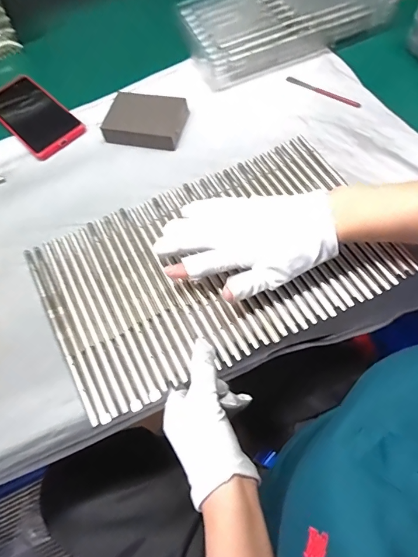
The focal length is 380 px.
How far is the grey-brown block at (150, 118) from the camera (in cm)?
49.6
